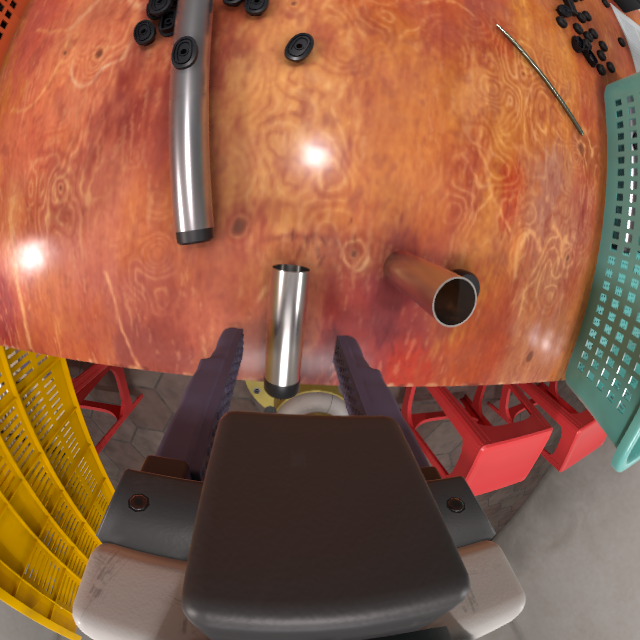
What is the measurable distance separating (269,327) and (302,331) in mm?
19

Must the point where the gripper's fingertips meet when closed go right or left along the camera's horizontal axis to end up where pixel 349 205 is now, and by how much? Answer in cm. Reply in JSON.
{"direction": "right", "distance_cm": 3.4}

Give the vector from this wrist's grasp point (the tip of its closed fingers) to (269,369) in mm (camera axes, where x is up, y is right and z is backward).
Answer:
(-16, -13, -12)

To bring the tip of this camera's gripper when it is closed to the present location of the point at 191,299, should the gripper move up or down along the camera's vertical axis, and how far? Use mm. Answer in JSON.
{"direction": "up", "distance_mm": 27}

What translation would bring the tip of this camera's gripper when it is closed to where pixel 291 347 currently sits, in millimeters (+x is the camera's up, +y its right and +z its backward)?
(-2, 1, -5)

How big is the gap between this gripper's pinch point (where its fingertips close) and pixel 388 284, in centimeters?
7.4

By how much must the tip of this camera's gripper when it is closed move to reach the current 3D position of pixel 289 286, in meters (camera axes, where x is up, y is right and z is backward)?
(0.032, 0.001, 0.008)

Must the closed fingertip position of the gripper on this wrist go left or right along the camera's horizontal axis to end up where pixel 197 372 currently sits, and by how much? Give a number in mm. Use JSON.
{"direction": "left", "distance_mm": 32}

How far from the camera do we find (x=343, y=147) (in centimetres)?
15.5

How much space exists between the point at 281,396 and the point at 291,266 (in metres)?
0.080

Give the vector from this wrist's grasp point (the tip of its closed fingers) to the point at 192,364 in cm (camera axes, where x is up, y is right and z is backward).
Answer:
(-1.7, -7.1, -2.7)

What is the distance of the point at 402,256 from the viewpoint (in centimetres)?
16.6

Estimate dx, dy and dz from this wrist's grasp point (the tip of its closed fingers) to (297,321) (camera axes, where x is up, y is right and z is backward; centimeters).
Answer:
(1.3, 0.5, -0.1)

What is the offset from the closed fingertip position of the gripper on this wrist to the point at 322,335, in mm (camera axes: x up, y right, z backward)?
(4, 19, -29)

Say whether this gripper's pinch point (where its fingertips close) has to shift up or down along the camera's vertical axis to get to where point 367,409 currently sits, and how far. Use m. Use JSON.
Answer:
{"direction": "down", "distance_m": 0.018}

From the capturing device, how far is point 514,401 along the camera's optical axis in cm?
122.8

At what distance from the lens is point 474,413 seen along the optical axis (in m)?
1.053

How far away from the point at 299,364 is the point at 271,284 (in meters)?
0.052

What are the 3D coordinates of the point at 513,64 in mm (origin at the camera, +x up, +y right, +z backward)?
(190, 144, -134)

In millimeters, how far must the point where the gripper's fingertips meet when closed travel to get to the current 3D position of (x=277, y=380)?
27
